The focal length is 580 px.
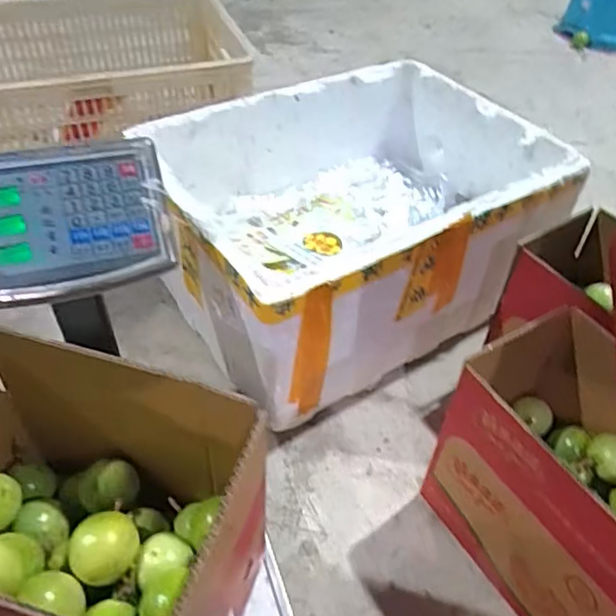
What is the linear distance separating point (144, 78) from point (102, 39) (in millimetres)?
461

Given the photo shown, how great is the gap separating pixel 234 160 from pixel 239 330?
1.313 ft

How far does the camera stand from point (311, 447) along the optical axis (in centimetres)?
85.7

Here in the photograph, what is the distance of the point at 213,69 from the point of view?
1.047 m

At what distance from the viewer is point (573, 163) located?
2.842ft

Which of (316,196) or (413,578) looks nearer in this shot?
(413,578)

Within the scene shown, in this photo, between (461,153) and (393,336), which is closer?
(393,336)

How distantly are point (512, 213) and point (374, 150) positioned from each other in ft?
1.348

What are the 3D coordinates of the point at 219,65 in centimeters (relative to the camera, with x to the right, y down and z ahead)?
(-15.9, -43.7, 103.7)

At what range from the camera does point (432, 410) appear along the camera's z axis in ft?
2.984

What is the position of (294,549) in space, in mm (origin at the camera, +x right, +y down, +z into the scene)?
(-17, 308, 755)

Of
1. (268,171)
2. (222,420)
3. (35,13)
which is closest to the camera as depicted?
(222,420)

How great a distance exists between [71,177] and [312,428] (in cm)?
48.1

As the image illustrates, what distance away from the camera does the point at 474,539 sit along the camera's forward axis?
732mm

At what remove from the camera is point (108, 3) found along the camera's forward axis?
1246 mm

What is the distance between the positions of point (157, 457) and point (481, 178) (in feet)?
2.553

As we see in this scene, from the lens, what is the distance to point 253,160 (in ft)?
3.413

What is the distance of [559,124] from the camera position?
59.73 inches

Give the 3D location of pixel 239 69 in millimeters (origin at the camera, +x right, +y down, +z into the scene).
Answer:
(-124, -436, 1052)

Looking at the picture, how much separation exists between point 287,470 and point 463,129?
2.213 feet

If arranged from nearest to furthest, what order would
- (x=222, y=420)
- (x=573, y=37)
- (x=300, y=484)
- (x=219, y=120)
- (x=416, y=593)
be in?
(x=222, y=420) < (x=416, y=593) < (x=300, y=484) < (x=219, y=120) < (x=573, y=37)

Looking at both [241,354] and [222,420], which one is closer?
[222,420]

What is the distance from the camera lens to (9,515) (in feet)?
1.744
